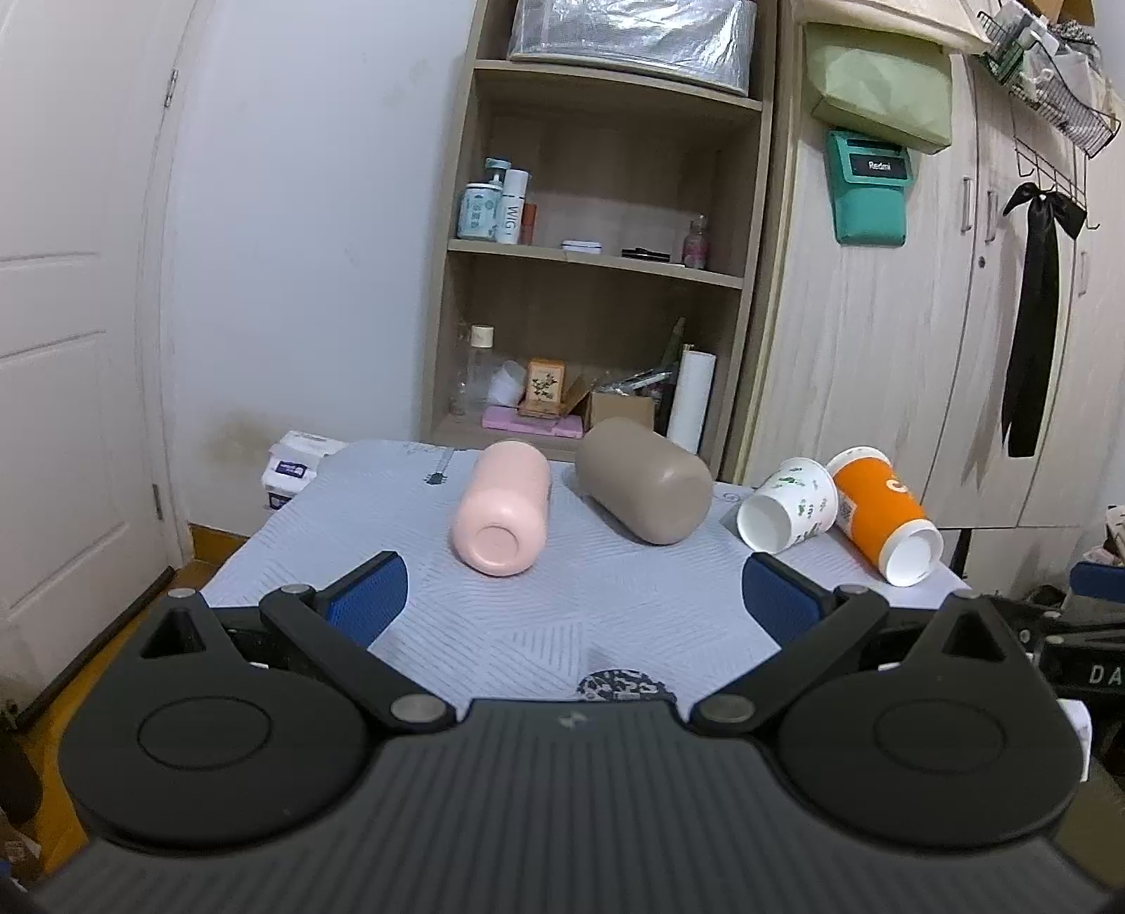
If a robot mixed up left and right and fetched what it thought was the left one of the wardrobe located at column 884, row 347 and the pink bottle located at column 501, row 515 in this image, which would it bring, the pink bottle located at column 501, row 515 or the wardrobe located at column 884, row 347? the wardrobe
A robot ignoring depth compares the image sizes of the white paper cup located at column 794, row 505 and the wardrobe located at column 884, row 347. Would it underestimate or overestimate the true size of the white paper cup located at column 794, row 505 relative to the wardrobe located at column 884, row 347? overestimate
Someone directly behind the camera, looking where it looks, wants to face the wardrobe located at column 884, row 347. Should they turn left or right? right
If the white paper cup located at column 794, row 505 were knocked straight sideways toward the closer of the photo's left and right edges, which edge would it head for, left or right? right
